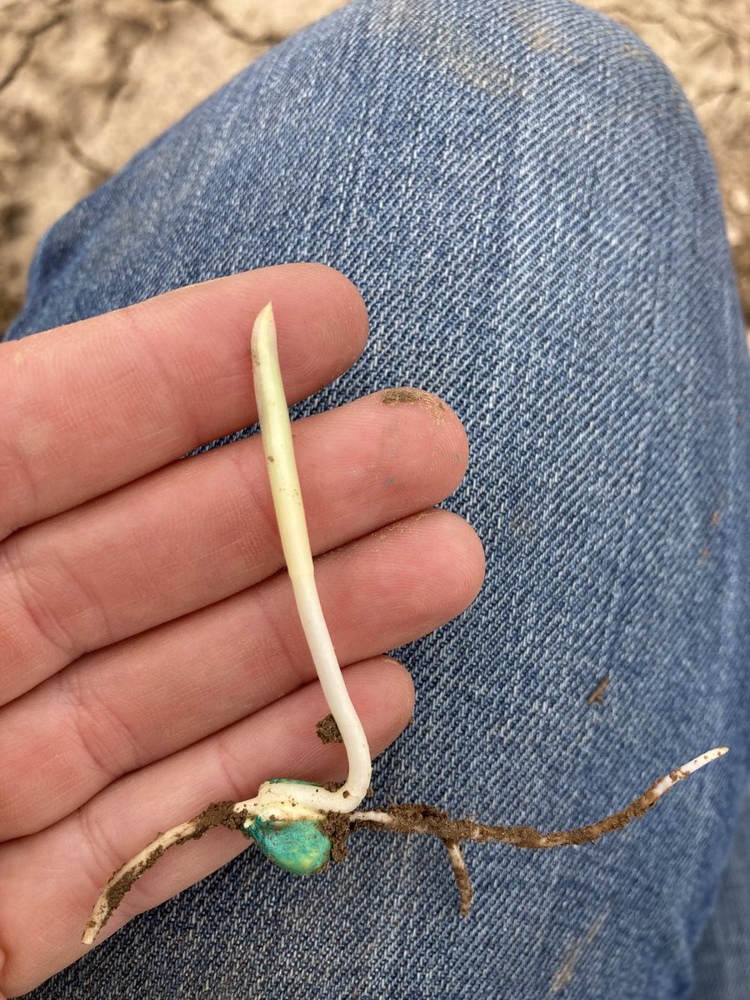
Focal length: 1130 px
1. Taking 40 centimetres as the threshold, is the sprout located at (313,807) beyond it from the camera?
No.
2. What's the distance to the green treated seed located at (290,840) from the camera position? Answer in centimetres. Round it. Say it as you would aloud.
Seventeen centimetres.
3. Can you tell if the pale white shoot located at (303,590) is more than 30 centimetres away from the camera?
No.
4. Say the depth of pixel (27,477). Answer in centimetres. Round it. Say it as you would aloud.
Sixteen centimetres.
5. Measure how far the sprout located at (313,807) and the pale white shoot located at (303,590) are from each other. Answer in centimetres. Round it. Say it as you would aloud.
Three centimetres.
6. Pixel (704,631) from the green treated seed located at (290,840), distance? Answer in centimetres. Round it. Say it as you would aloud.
Eight centimetres.
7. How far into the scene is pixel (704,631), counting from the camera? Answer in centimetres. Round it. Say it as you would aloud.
Nineteen centimetres.
